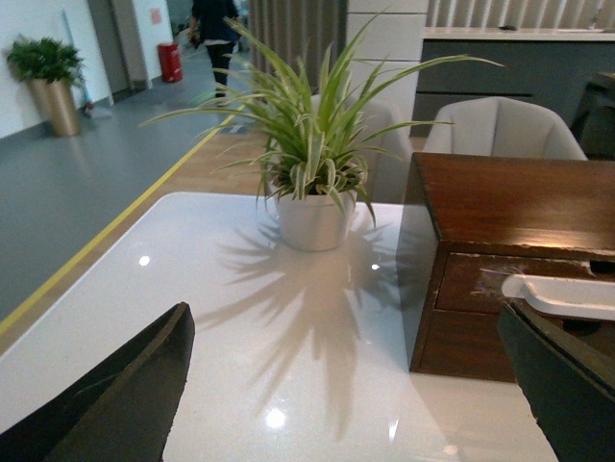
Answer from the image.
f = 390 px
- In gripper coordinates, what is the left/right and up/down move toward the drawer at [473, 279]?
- Right 167 mm / down 171 mm.
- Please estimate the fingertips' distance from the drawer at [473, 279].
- 344 mm.
